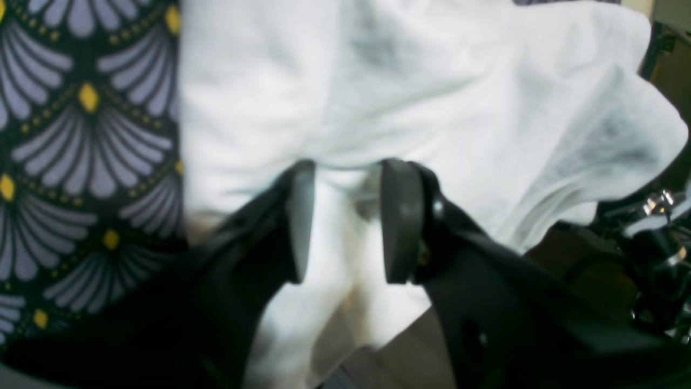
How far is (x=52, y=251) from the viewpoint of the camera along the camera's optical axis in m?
0.07

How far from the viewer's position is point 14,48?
54 mm

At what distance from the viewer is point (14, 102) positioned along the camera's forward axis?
0.185 feet

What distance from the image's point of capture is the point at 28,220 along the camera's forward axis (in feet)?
0.21

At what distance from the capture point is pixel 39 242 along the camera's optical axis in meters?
0.07

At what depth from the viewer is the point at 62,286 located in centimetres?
7.1

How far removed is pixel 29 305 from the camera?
0.07m

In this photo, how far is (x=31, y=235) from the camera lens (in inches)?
2.55

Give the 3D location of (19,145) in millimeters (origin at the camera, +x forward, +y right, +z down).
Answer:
(59, -68, -11)

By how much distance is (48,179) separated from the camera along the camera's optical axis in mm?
64
